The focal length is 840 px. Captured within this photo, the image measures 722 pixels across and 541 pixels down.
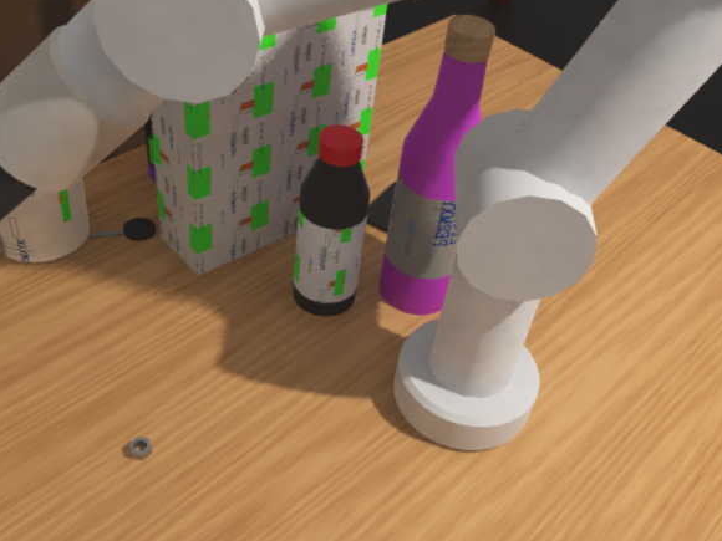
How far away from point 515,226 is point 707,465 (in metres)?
0.270

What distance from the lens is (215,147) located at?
1.956ft

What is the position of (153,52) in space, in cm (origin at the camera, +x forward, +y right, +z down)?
(40.2, -9.8, -10.3)

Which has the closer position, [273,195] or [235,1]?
[235,1]

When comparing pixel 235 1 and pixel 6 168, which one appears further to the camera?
pixel 6 168

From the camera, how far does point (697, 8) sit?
0.369 metres

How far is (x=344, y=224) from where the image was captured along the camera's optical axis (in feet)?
1.925

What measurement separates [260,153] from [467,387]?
23.3 centimetres

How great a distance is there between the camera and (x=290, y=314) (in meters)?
0.646

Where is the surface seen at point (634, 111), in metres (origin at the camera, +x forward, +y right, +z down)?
(0.405, 0.133, -0.078)

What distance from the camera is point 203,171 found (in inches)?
23.68

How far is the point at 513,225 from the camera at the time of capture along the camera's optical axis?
442mm

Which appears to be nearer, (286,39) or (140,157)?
(286,39)

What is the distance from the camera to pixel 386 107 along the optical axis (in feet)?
2.883

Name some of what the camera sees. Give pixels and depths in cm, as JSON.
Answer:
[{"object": "bottle", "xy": [331, 224], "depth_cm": 58.5}, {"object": "nut", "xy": [137, 444], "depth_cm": 54.3}, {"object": "key", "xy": [131, 230], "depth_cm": 69.1}]

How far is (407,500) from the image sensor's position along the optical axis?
536 millimetres

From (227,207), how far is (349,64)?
14.2 cm
